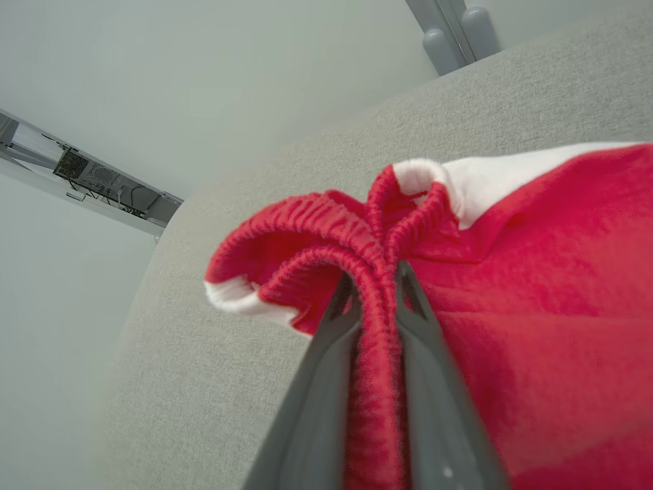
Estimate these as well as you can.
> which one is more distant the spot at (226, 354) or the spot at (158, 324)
the spot at (158, 324)
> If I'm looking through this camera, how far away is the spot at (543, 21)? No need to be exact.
18 inches
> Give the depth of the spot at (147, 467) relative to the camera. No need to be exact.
13 inches
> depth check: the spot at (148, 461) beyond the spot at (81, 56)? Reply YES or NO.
NO
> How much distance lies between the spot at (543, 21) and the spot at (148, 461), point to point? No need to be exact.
29 inches
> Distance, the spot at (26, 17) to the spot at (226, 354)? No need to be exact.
31 inches
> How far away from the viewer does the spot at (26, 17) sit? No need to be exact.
26 inches
